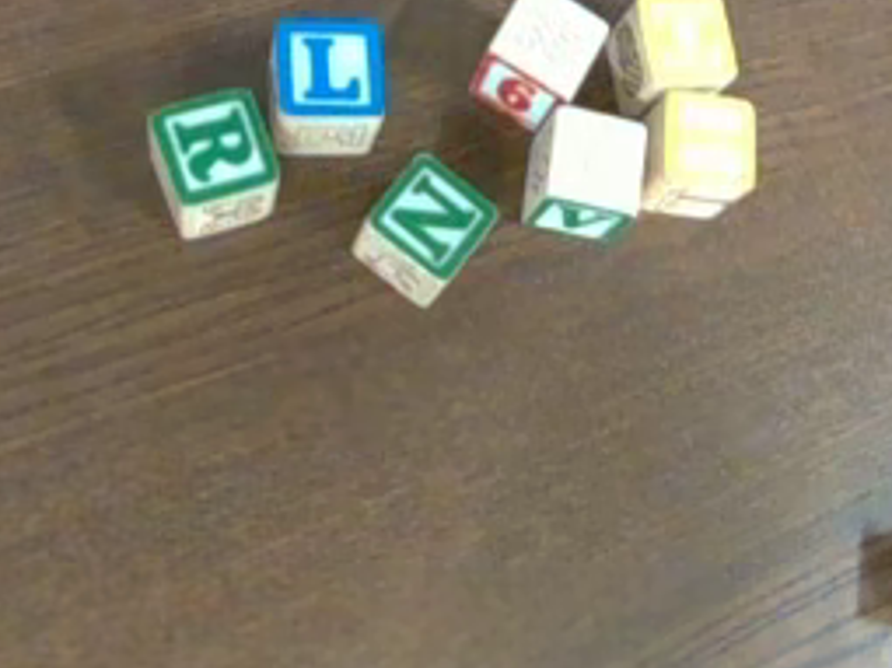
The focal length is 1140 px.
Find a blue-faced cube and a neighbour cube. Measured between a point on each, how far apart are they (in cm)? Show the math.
Blue-faced cube: at (330, 64), depth ≈ 33.3 cm
Neighbour cube: at (432, 218), depth ≈ 33.4 cm
Difference across the image ≈ 5.4 cm
Depth difference = 33.4 − 33.3 = 0.1 cm
Straight-line distance = √(difference across the image² + depth difference²) = √(5.4² + 0.1²) = 5.4 cm
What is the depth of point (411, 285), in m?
0.348
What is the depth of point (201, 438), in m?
0.337
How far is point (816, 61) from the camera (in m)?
0.415
